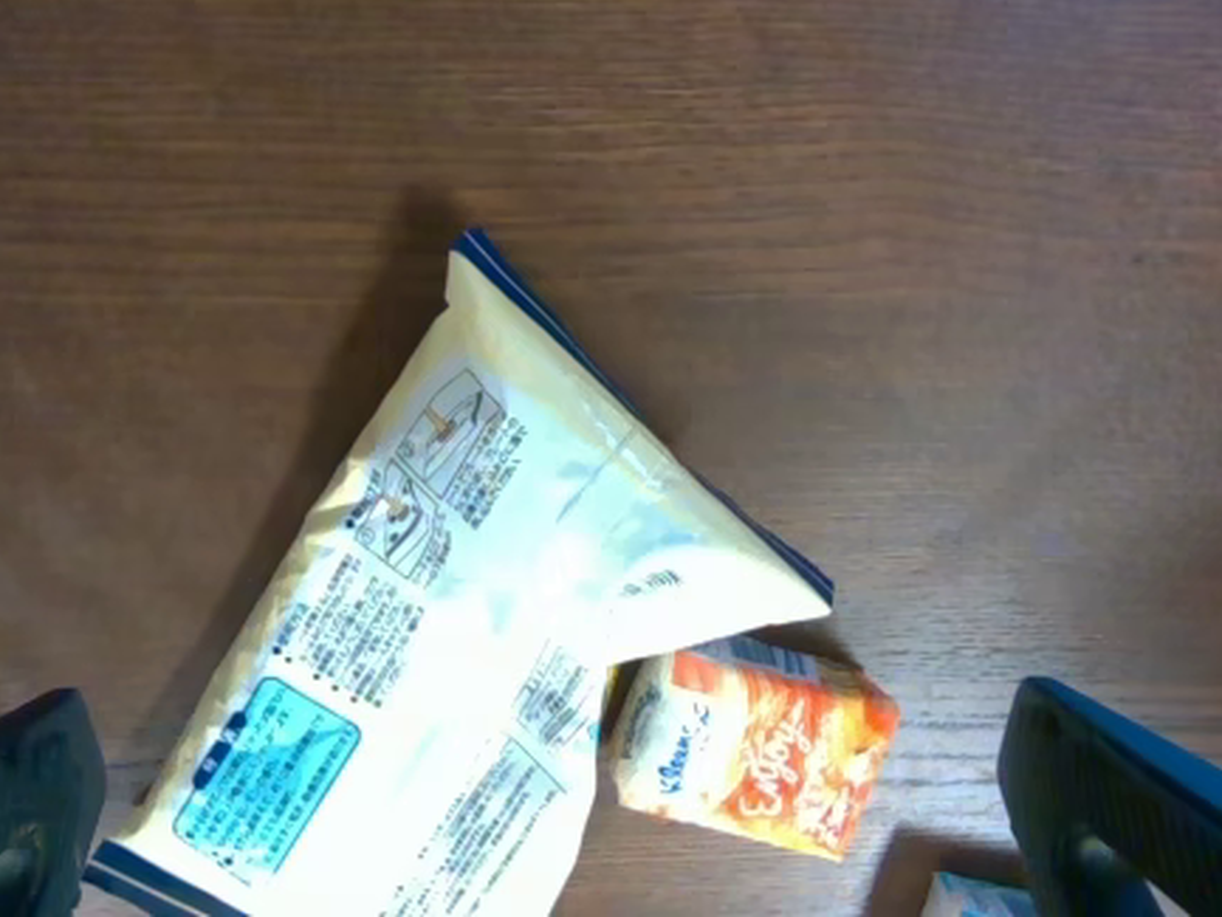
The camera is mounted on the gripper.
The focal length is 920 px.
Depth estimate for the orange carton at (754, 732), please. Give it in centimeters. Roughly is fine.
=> It's 27 cm away.
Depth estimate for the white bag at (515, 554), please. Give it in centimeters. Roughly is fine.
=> It's 23 cm away.
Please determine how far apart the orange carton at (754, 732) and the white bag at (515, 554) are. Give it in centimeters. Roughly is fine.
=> That's roughly 10 cm.
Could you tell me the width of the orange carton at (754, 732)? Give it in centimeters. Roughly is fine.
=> My estimate is 8 cm.
